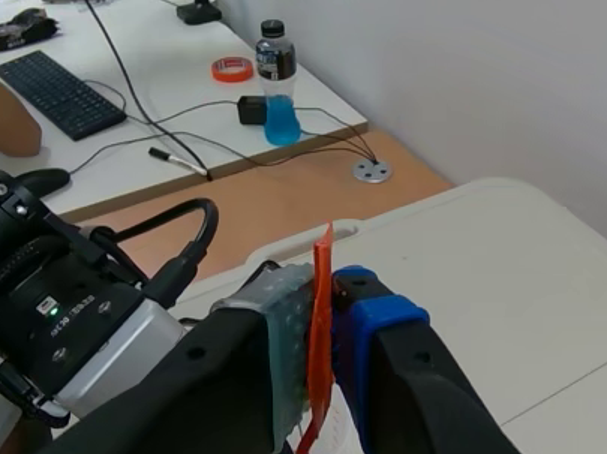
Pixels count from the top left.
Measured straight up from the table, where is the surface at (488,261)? 0.0 cm.
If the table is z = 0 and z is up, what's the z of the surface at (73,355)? 25.3 cm.
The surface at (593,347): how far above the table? 0.0 cm.
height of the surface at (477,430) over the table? 33.9 cm.
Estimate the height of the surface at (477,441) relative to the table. 34.0 cm.
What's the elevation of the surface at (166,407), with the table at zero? 33.8 cm.
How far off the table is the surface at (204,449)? 32.7 cm.
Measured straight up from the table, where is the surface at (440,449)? 34.0 cm.
